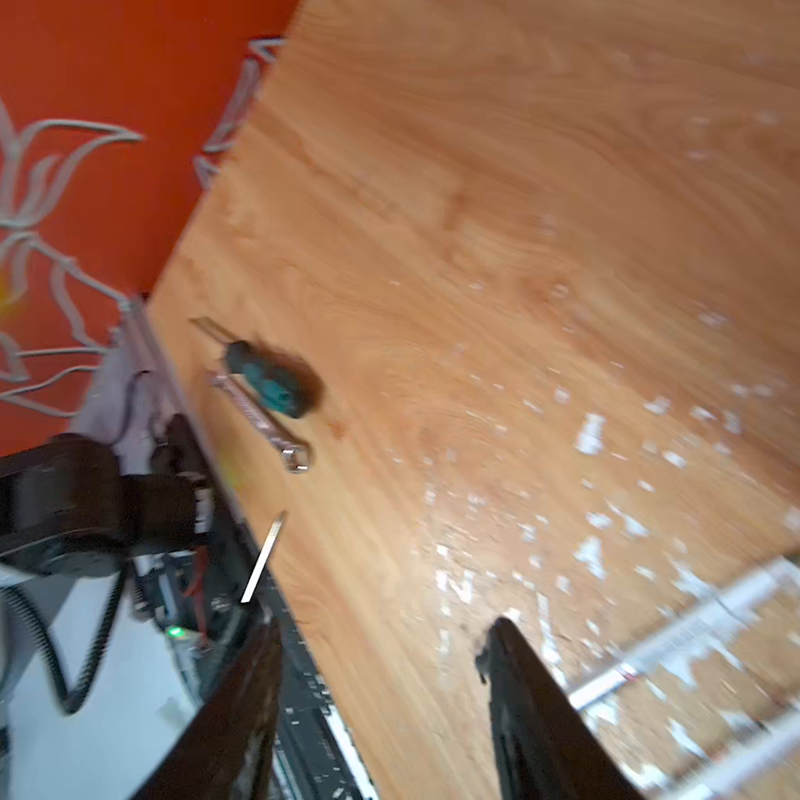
<question>How far should I advance the hand so its fingertips are level with the screwdriver? [centimetres] Leave out the unit.</question>
<answer>25.1</answer>
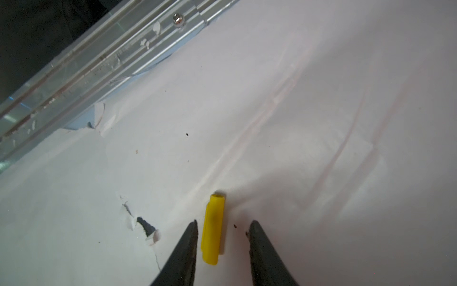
<question>How far should I advance the hand so its fingertips are level with the yellow cap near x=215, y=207? [centimetres] Leave out the unit.</question>
<answer>2.1</answer>
